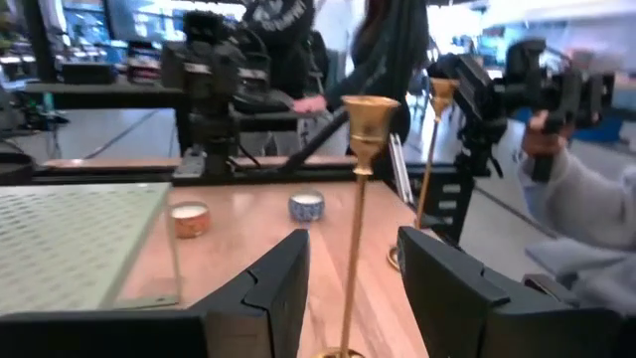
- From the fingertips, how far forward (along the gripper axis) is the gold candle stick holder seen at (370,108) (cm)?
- Around 8.1 cm forward.
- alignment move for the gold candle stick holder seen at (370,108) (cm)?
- Move 1.6 cm to the right and 3.3 cm up.
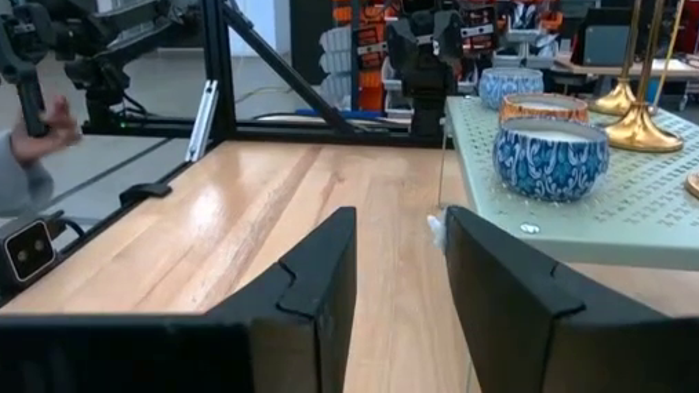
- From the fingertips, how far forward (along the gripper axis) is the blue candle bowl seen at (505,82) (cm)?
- Around 33.3 cm forward.
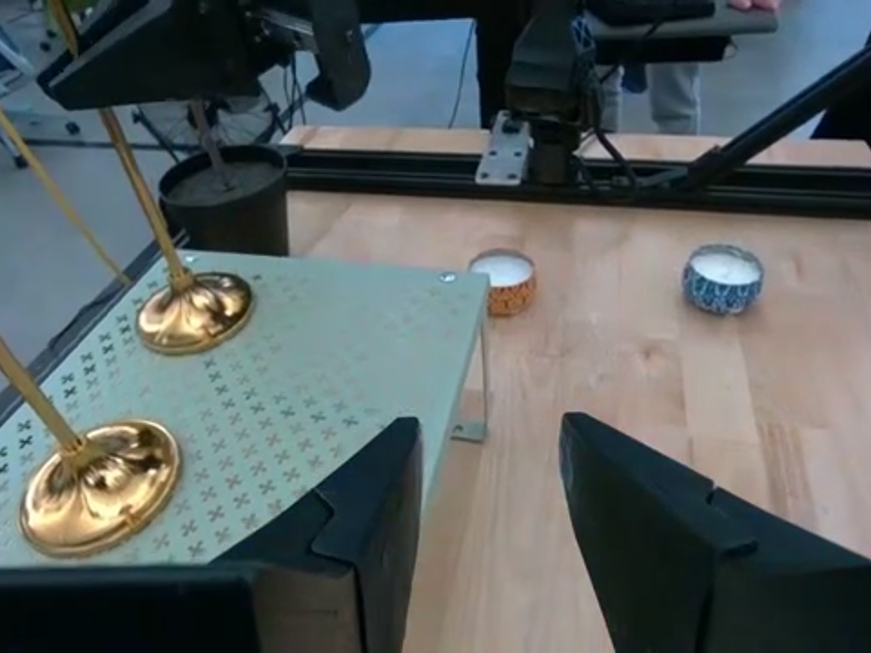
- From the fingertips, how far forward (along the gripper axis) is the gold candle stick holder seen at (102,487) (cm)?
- Around 10.5 cm forward.
